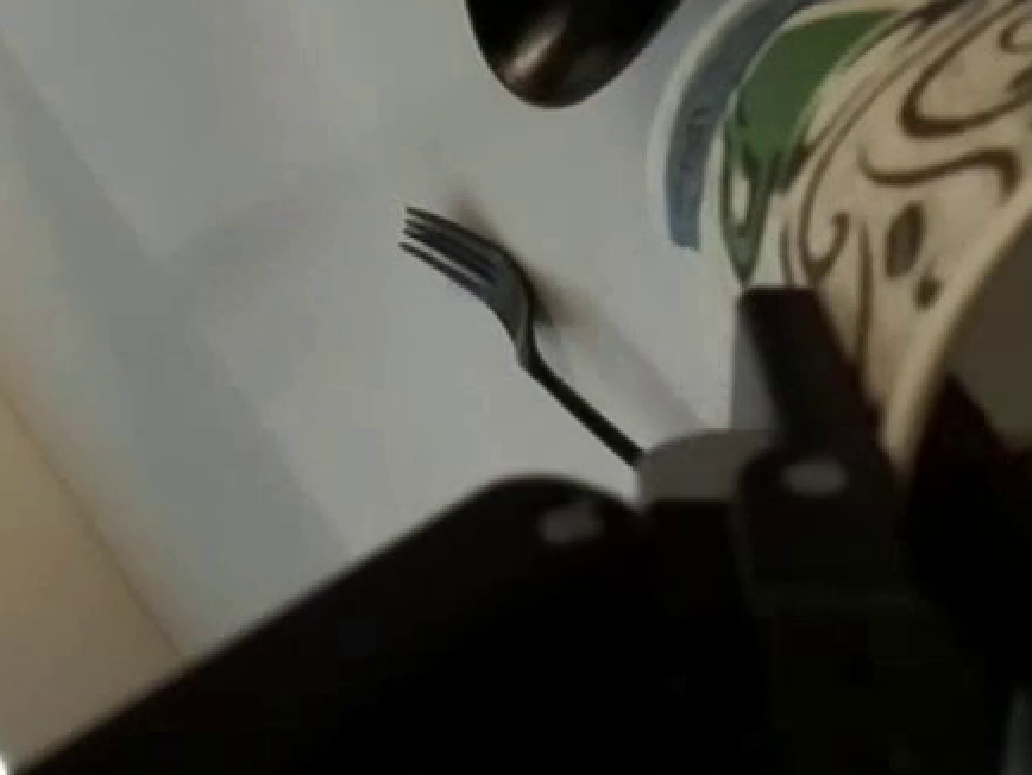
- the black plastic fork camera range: 474 mm
